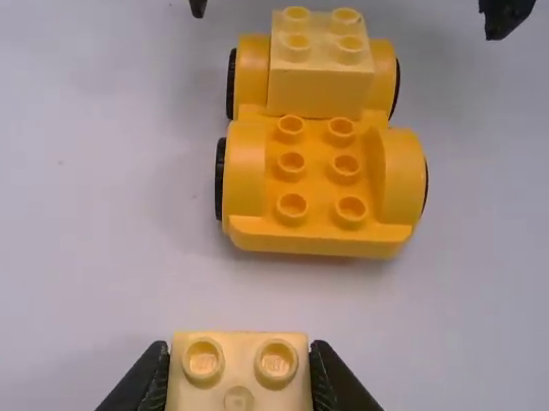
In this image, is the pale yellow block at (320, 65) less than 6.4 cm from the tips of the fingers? No.
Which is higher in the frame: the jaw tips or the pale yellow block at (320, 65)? The pale yellow block at (320, 65).
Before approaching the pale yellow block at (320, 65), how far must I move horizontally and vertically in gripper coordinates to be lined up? 2.7 cm to the right, 6.2 cm up.
